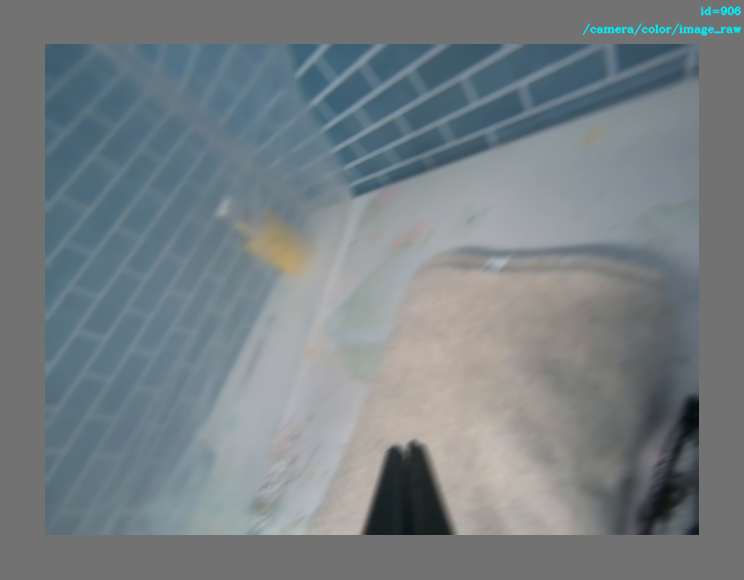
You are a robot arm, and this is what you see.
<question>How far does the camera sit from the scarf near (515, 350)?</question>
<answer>204 millimetres</answer>
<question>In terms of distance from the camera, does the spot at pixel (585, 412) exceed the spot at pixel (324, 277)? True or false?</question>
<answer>false</answer>
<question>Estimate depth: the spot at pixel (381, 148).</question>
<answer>531 millimetres</answer>
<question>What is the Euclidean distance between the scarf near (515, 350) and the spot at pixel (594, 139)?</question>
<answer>255 millimetres</answer>
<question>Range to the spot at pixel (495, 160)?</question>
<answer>383 millimetres</answer>
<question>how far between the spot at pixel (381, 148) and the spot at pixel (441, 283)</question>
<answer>347 millimetres</answer>
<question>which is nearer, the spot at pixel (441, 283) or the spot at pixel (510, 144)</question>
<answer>the spot at pixel (441, 283)</answer>
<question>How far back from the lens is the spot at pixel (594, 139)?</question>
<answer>290 millimetres</answer>
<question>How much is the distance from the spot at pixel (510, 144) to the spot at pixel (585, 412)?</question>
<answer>348 millimetres</answer>
